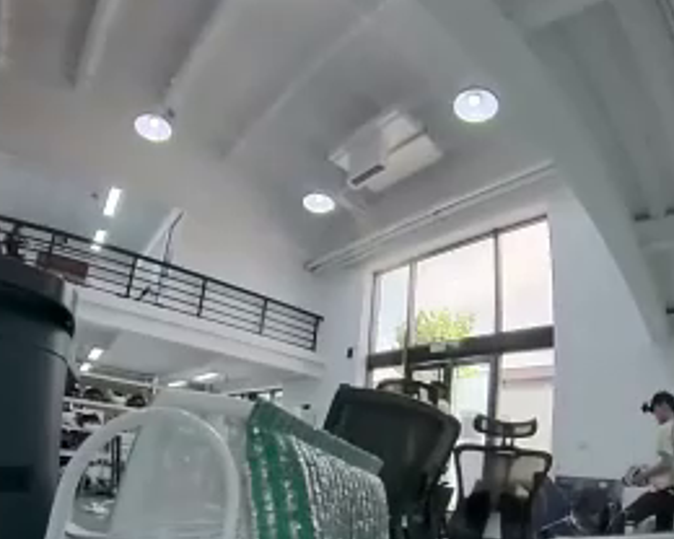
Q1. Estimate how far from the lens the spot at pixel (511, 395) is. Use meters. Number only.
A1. 4.8

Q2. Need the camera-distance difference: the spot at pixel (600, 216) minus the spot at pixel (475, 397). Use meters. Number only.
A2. -2.8

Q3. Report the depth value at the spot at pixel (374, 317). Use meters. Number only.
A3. 7.0

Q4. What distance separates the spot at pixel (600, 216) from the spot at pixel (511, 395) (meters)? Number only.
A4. 3.2

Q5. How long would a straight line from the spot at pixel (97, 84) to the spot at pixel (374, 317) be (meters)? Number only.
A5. 5.5

